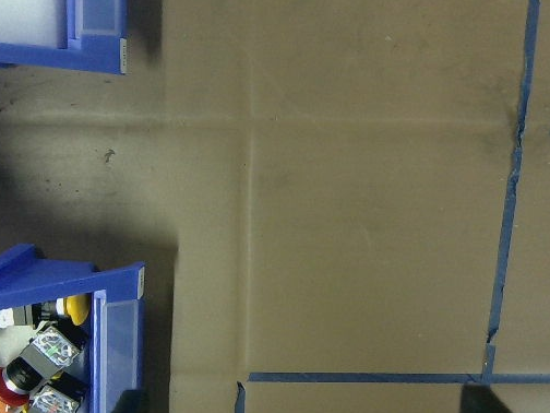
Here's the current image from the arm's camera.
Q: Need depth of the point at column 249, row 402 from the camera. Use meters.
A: 0.482 m
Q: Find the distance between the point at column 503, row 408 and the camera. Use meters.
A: 0.130 m
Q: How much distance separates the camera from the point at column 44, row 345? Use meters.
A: 0.400 m
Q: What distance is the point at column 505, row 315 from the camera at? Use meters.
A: 0.476 m
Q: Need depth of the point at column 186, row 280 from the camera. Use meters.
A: 0.456 m
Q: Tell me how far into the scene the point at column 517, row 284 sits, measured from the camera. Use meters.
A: 0.471 m
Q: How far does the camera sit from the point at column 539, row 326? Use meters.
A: 0.480 m
